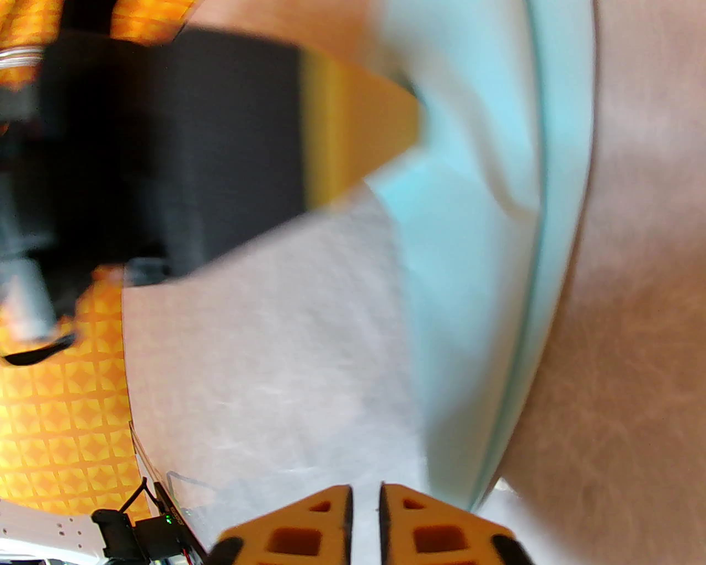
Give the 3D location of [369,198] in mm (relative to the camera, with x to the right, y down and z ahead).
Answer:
(4, -36, 125)

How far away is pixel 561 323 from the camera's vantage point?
81mm

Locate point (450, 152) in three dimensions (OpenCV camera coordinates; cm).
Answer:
(2.7, -4.4, 9.9)

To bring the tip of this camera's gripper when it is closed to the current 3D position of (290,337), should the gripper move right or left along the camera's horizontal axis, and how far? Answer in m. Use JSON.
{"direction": "left", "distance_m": 0.031}

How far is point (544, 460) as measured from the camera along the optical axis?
0.082 m

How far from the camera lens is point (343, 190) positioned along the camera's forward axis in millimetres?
77

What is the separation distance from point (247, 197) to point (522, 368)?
0.256 ft

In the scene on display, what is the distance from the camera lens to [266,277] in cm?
17.5

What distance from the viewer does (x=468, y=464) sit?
9.9 cm

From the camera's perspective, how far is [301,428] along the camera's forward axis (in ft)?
0.523

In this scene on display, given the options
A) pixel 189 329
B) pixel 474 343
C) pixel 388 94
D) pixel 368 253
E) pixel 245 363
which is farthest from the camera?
pixel 189 329

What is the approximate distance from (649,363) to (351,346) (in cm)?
9.9

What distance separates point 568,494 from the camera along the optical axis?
0.249ft

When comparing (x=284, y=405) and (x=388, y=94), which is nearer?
(x=388, y=94)

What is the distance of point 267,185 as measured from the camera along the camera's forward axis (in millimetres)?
72

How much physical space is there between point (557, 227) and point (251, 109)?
7.5cm

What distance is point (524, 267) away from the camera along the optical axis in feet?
0.287

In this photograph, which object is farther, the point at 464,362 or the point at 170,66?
the point at 464,362

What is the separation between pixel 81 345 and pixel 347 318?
645mm

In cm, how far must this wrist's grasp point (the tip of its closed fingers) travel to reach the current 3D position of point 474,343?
4.9

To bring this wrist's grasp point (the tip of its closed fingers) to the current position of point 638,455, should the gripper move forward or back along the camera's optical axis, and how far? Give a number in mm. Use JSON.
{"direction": "back", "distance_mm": 27}

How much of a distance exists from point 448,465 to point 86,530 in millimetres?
433

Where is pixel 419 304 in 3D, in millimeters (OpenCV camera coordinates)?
(19, 0, 112)

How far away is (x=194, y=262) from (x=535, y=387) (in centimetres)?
8.9

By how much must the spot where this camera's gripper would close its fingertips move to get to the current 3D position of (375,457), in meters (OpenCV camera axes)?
(0.004, 0.007, 0.037)

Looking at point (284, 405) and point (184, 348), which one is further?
point (184, 348)

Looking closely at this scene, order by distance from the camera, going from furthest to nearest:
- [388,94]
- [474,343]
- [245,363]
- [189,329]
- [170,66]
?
[189,329], [245,363], [474,343], [388,94], [170,66]
